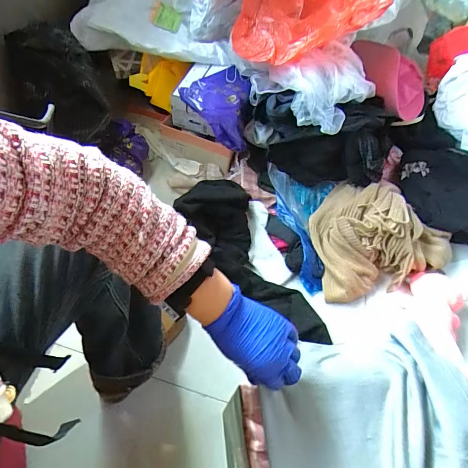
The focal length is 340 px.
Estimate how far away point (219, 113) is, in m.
0.978
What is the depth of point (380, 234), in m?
0.867
